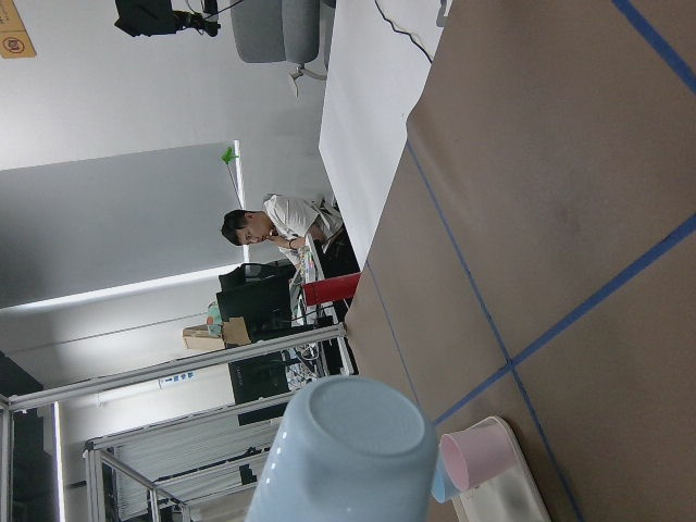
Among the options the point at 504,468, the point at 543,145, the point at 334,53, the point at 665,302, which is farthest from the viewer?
the point at 334,53

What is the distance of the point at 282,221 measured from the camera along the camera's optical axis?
2.634 meters

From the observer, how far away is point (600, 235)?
1.530 feet

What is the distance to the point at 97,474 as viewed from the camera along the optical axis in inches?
68.79

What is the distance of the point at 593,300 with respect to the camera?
1.615ft

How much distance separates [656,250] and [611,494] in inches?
10.74

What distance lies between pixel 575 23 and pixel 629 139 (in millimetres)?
119

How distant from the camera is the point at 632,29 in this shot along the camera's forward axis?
0.393 m

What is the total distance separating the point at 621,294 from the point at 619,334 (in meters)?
0.040

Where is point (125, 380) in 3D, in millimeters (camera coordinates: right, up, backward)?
(-599, -323, -1346)

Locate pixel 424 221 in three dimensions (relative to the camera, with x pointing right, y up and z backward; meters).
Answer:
(0.125, 0.063, -0.831)

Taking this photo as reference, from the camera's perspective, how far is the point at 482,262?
680 mm

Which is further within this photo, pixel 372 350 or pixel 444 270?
pixel 372 350

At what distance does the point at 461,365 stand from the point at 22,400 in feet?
3.743

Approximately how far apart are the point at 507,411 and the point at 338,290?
2.427 feet

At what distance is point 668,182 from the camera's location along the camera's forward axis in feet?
1.277

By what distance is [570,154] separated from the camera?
485mm

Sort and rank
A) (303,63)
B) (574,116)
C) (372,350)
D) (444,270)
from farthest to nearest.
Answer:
1. (303,63)
2. (372,350)
3. (444,270)
4. (574,116)

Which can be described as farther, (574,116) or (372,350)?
(372,350)

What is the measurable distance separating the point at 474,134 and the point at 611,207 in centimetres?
23.3

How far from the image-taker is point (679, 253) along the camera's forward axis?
392mm

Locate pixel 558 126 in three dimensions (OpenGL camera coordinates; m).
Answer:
(0.205, 0.130, -0.492)

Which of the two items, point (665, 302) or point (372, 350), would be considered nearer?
point (665, 302)
